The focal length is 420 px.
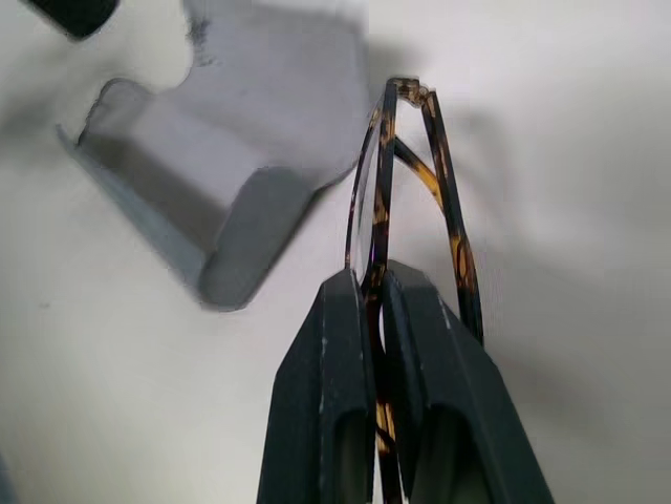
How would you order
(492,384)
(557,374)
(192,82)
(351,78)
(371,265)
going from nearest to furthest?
(492,384) < (371,265) < (557,374) < (351,78) < (192,82)

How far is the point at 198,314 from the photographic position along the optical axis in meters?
0.179

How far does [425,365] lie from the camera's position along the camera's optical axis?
0.063 m

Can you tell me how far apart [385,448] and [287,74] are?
0.191m

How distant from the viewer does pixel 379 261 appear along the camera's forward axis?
8.8 cm

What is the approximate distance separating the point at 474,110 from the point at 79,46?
36.7cm

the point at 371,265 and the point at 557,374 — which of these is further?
the point at 557,374

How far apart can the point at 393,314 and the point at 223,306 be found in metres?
0.108

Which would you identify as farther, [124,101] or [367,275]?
[124,101]

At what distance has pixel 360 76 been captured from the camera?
0.187 meters

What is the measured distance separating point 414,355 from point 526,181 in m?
0.097

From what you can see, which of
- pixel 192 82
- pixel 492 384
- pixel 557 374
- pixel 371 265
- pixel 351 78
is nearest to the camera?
pixel 492 384

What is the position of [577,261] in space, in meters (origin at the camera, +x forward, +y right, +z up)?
(0.122, 0.072, -0.003)

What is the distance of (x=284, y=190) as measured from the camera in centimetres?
16.1

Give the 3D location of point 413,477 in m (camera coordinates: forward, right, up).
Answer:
(0.065, 0.013, -0.035)

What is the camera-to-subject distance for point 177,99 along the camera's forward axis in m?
0.253

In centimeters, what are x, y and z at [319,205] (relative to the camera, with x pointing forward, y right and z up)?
(17.3, -0.6, 1.9)

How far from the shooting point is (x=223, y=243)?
0.154m

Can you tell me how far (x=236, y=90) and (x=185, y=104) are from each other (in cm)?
4.0

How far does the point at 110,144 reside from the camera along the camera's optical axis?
265 mm

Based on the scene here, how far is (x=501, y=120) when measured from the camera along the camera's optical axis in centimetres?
14.9

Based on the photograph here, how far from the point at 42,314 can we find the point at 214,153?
5.24 inches

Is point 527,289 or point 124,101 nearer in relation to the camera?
point 527,289
